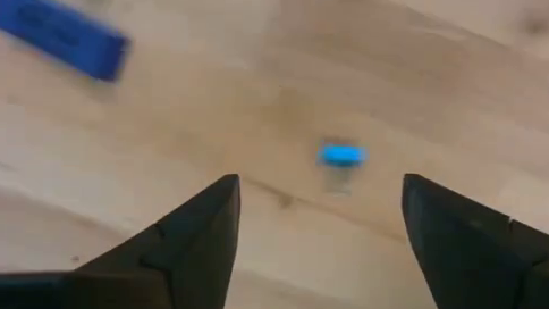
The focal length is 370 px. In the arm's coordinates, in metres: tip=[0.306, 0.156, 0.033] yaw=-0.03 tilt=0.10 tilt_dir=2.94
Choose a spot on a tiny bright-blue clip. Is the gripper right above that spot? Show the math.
Tiny bright-blue clip: pixel (341, 156)
Going straight down, the gripper lands at: (333, 145)
Error right in the picture ≈ 0.004 m
Error up in the picture ≈ -0.004 m
Picture right, in the arm's axes = (cos(yaw), sin(yaw)) = (cos(-0.03), sin(-0.03)) = (1.000, -0.030)
Picture up, in the arm's axes = (-sin(yaw), cos(yaw)) = (0.030, 1.000)
Move = error right · picture right + error up · picture up = 0.004 · (1.000, -0.030) + (-0.004) · (0.030, 1.000) = (0.004, -0.004) m
Goal = tip + move = (0.306, 0.156) + (0.004, -0.004) = (0.310, 0.152) m
Distance to move = √(0.004² + (-0.004)²) = 0.006 m
Lined up (within 0.02 m)? 0.006 < 0.02, so yes
